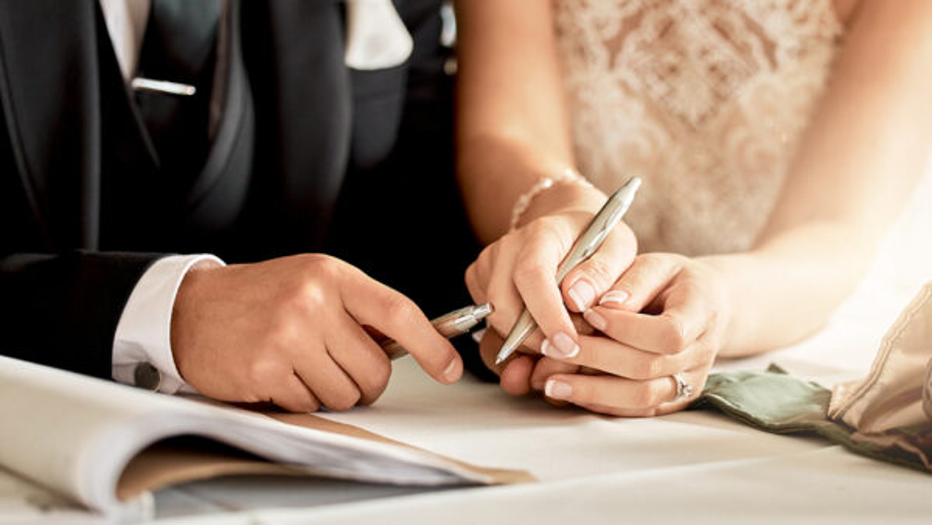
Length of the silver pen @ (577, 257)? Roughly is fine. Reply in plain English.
Roughly 13 cm at its longest.
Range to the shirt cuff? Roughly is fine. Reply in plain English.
82 cm from the camera.
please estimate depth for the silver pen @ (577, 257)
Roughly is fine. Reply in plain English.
Maybe 82 cm.
